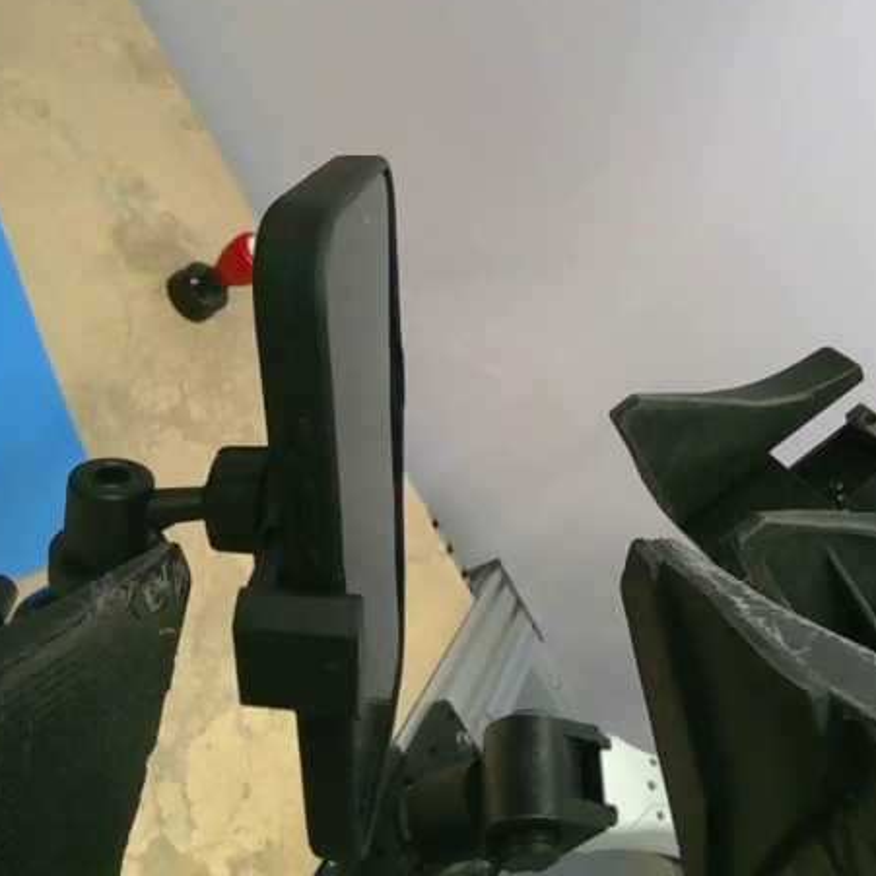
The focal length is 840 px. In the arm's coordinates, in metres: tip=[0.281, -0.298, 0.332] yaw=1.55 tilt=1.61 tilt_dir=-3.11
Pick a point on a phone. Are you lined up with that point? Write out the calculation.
Phone: at (325, 243)
Going straight down, the gripper lands at: (361, 587)
Error right in the image ≈ -0.048 m
Error up in the image ≈ 0.022 m
Image right, in the arm's axes = (cos(yaw), sin(yaw)) = (cos(1.55), sin(1.55)) = (0.021, 1.000)
Image up, in the arm's axes = (-sin(yaw), cos(yaw)) = (-1.000, 0.021)
Move = error right × image right + error up × image up = -0.048 × (0.021, 1.000) + 0.022 × (-1.000, 0.021) = (-0.023, -0.048) m
New position = tip + move = (0.281, -0.298) + (-0.023, -0.048) = (0.258, -0.346) m
Length of the move = √((-0.023)² + (-0.048)²) = 0.053 m
Lined up (within 0.02 m)? 0.053 ≥ 0.02, so no
